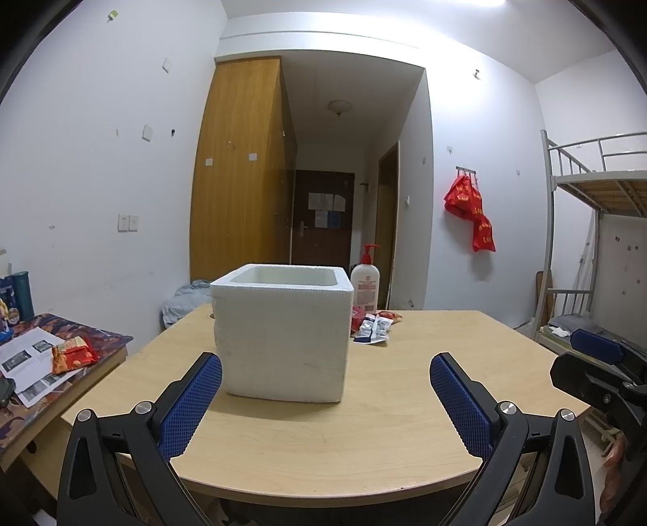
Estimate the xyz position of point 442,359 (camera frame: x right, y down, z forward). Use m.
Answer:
(0.054, 0.035, 0.101)

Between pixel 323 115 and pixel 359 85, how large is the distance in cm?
92.2

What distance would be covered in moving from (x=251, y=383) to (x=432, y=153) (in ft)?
6.489

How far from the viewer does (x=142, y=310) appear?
1.151m

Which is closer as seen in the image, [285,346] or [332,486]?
[332,486]

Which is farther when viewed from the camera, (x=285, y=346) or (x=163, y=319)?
(x=163, y=319)

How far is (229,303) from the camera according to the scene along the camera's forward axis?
0.280m

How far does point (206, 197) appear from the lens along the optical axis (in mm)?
1693

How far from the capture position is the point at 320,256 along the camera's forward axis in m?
4.386

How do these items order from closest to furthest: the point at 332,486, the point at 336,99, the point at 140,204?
the point at 332,486 → the point at 140,204 → the point at 336,99

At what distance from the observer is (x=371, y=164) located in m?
3.550

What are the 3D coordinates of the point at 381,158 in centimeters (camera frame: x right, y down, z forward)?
(75.6, -164.7, 298.2)

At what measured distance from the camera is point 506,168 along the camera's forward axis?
1.638 m

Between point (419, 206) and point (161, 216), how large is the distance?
196.5 cm

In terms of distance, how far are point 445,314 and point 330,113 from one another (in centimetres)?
307.7

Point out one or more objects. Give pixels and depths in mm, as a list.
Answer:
- white foam box (282, 336): 290 mm

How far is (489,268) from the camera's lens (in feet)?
5.910

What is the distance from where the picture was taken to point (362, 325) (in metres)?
0.574
